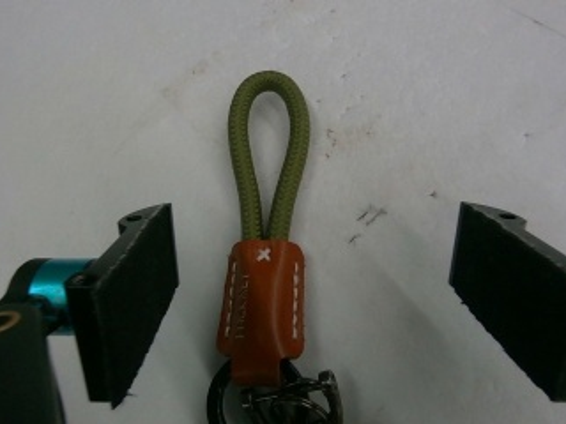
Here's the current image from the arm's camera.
Operator: Can you see a key strap? True or false?
Robot: True
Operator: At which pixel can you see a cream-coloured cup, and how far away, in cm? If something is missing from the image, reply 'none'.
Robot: none
